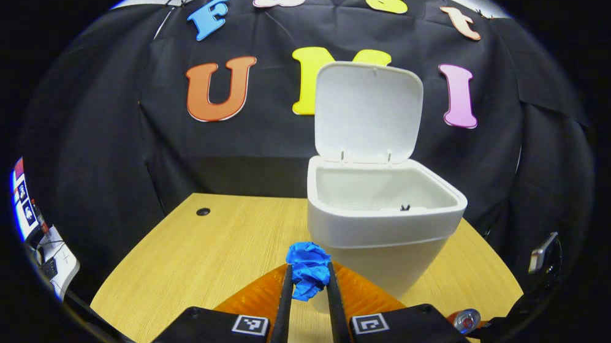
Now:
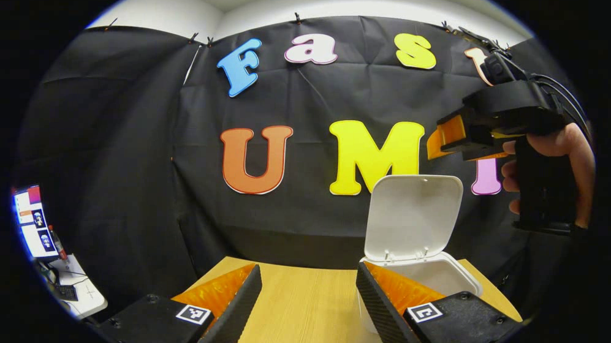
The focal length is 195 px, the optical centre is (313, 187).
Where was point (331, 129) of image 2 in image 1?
[294, 55]
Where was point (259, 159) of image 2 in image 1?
[222, 87]
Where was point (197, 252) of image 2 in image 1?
[165, 191]
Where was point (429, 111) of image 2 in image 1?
[397, 44]
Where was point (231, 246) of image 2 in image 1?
[196, 179]
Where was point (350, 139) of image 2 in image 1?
[312, 62]
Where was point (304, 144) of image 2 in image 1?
[267, 70]
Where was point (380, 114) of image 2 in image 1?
[345, 42]
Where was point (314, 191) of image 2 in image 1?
[276, 112]
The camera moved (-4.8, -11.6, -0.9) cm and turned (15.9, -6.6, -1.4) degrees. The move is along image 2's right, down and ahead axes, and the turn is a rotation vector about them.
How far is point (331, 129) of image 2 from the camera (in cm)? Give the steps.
Same point in image 1: (294, 55)
Lens distortion: too large to triangulate
Estimated depth ≈ 64.9 cm
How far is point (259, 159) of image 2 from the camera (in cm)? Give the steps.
Same point in image 1: (222, 87)
Lens distortion: too large to triangulate
Estimated depth ≈ 69.7 cm
